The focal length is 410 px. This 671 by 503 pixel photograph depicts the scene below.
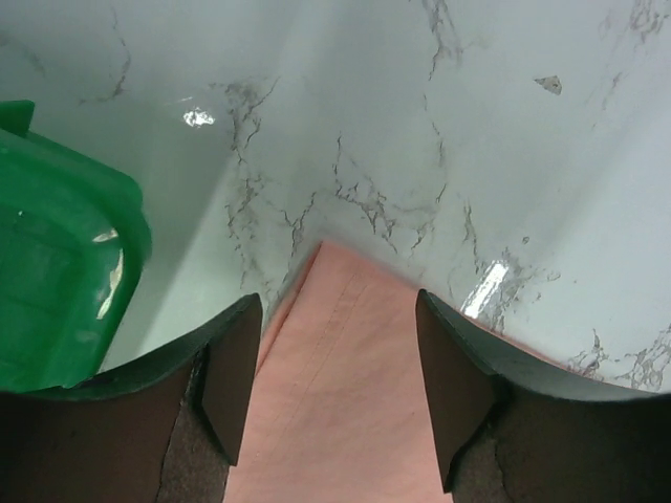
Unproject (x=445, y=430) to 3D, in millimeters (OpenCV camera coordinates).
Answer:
(28, 47, 109)

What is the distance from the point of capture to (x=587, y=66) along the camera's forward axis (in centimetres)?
15.1

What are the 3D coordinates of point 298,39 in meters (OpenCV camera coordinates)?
(-0.014, -0.070, 0.133)

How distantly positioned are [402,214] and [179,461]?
0.115 meters

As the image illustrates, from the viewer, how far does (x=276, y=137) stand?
0.144m

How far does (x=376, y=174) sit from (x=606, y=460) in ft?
0.396

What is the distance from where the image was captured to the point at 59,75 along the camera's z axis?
0.126 m

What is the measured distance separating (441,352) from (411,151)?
0.077 m

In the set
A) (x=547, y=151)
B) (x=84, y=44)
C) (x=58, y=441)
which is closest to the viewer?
(x=58, y=441)

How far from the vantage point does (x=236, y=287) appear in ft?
0.534

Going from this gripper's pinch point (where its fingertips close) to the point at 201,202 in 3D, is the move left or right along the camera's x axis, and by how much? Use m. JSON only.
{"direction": "left", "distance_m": 0.049}

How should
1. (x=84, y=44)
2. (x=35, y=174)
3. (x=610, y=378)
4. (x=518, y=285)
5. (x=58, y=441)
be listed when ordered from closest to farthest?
(x=58, y=441)
(x=35, y=174)
(x=84, y=44)
(x=518, y=285)
(x=610, y=378)

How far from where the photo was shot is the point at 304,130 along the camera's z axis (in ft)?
0.473

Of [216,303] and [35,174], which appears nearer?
[35,174]

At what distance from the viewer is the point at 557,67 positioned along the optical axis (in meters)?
0.149

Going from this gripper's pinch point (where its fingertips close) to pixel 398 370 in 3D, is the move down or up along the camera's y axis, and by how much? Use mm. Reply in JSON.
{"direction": "down", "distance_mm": 36}

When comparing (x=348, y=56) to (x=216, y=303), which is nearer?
(x=348, y=56)

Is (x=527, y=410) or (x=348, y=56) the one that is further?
(x=348, y=56)

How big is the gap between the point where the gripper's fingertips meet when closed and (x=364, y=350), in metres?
0.044

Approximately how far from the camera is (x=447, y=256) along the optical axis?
0.172m

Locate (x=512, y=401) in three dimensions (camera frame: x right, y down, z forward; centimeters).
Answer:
(2.8, 2.4, 6.6)

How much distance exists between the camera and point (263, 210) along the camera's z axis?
15.3 cm

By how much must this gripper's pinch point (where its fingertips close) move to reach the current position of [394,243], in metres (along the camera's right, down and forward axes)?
(0.023, -0.022, 0.017)

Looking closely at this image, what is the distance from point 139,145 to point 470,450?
0.134m

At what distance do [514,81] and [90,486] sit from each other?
0.165 m

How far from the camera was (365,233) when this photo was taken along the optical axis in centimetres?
16.2

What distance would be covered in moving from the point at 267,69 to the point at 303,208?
0.049 metres
